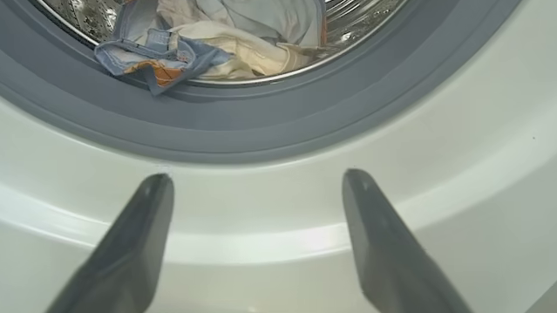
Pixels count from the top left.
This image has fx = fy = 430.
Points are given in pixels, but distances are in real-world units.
[INFO] point 64,27 / point 52,151 distance: 9 cm
[INFO] point 545,254 depth: 30 cm
[INFO] estimated depth of point 261,268: 30 cm
[INFO] point 52,151 camera distance: 25 cm
[INFO] depth of point 37,45: 24 cm
[INFO] measured depth of point 70,166: 26 cm
